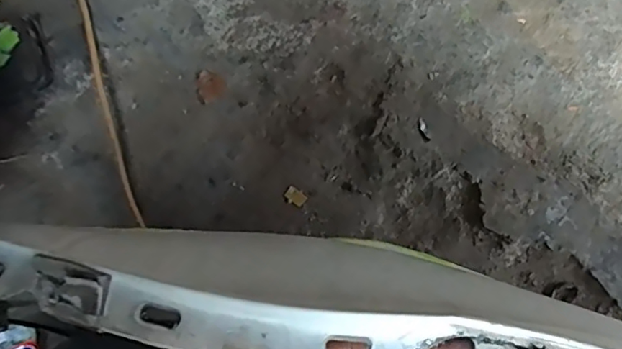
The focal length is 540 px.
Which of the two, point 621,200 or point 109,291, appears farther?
point 621,200

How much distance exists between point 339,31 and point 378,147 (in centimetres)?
18.1

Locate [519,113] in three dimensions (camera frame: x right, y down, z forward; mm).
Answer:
(276, -81, 683)

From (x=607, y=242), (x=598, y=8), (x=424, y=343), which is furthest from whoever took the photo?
(x=598, y=8)

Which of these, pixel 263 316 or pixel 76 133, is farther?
pixel 76 133

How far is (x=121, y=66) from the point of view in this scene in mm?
777

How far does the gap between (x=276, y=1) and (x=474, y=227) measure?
0.42m

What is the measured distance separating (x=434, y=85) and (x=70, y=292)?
1.958 feet

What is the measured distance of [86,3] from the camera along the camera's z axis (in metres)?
0.77

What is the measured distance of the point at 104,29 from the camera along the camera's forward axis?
766mm

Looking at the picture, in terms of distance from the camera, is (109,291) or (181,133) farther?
(181,133)

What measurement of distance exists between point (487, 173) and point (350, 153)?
17.4 cm

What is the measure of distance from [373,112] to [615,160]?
12.58 inches

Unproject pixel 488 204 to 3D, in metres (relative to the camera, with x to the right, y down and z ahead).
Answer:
(0.215, 0.037, 0.631)

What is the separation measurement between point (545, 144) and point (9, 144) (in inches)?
26.59

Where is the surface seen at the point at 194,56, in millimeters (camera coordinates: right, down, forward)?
(-152, -161, 773)

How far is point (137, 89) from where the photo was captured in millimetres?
774

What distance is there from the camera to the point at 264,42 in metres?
0.75

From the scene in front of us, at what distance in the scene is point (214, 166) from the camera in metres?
0.72

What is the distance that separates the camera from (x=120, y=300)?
16.4 cm

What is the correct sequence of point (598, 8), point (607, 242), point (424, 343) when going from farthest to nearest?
point (598, 8) → point (607, 242) → point (424, 343)

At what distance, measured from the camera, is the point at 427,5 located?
29.42 inches

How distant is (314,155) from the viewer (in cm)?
70.7
